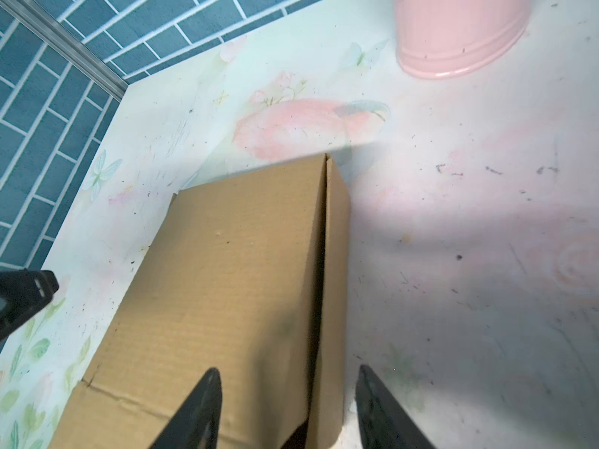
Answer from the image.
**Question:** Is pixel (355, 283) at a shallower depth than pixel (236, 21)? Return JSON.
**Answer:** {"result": true}

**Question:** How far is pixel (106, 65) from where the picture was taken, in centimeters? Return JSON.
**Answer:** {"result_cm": 54.1}

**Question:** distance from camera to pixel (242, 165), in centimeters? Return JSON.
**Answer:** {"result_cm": 28.9}

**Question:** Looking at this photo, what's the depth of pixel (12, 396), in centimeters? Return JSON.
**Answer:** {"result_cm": 32.3}

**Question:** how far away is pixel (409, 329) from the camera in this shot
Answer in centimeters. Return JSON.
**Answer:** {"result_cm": 16.2}

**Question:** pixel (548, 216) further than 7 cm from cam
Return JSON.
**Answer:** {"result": true}

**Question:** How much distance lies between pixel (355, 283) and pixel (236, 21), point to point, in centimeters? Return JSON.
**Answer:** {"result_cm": 42.5}

